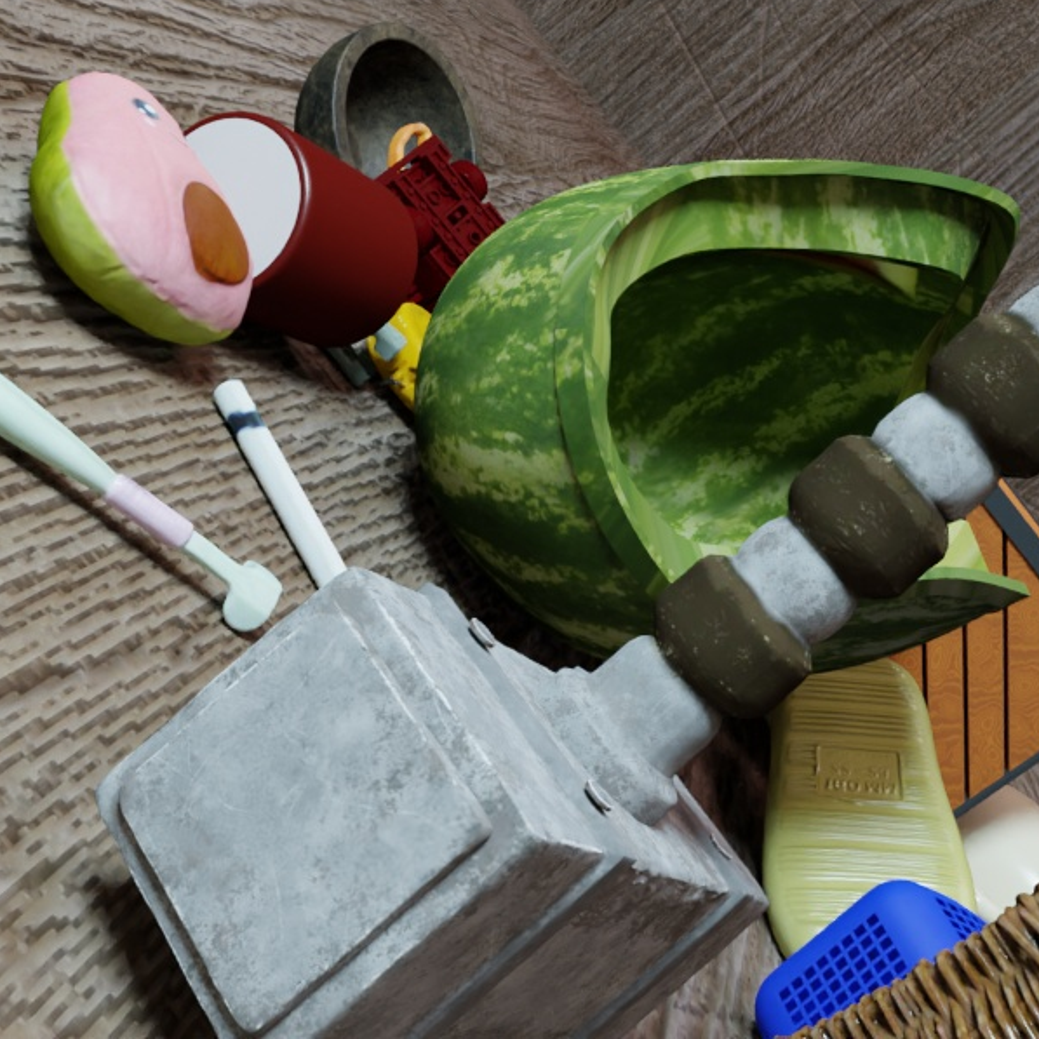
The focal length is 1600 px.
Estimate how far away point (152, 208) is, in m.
0.520
